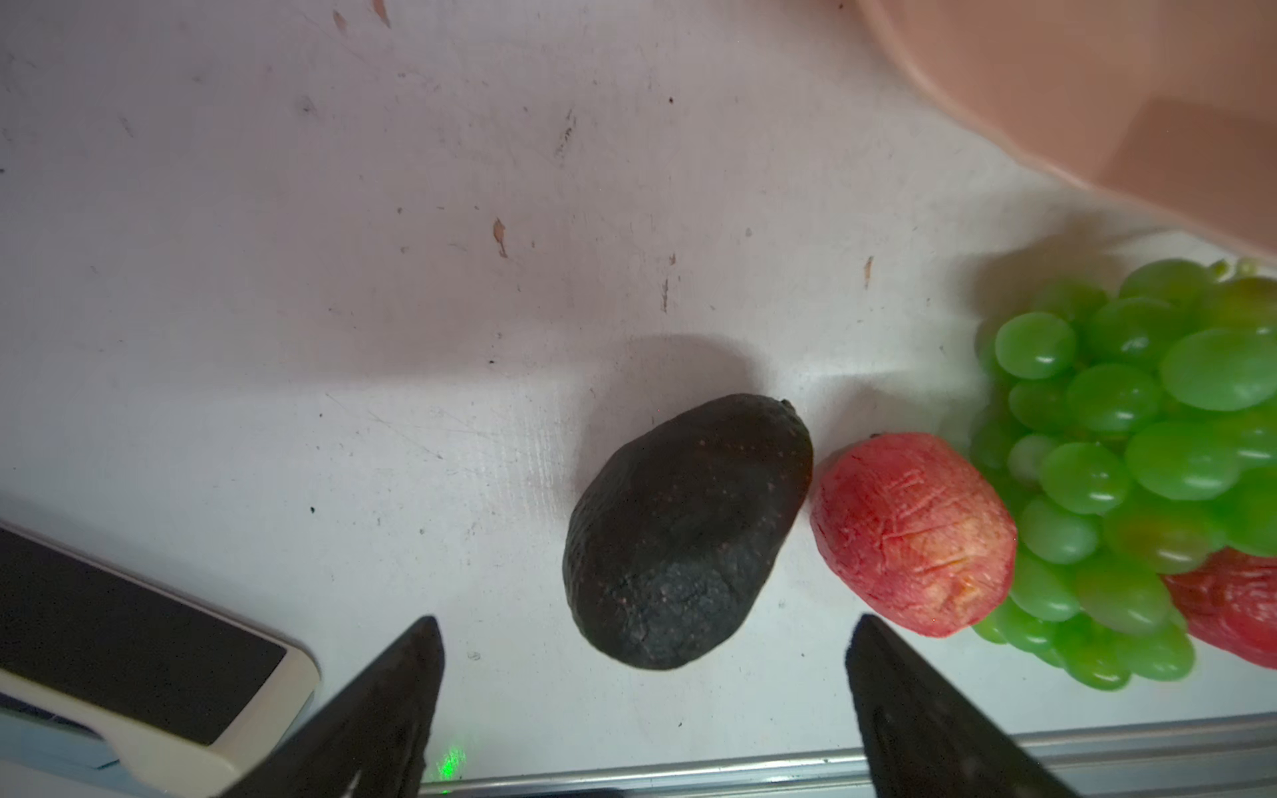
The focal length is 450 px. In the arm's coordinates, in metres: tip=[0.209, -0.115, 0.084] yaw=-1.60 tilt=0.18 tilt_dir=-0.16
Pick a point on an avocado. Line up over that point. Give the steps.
Avocado: at (685, 513)
Going straight down, the gripper lands at: (635, 566)
Gap right in the picture ≈ 0.014 m
Gap up in the picture ≈ 0.012 m
Picture right, in the arm's axes = (cos(yaw), sin(yaw)) = (cos(-1.60), sin(-1.60)) = (-0.029, -1.000)
Picture up, in the arm's axes = (-sin(yaw), cos(yaw)) = (1.000, -0.029)
Move = gap right × picture right + gap up × picture up = 0.014 × (-0.029, -1.000) + 0.012 × (1.000, -0.029) = (0.012, -0.014) m
Goal = tip + move = (0.209, -0.115) + (0.012, -0.014) = (0.221, -0.129) m
Length of the move = √(0.012² + (-0.014)²) = 0.018 m
Lined up already (within 0.02 m)? 0.018 < 0.02, so yes
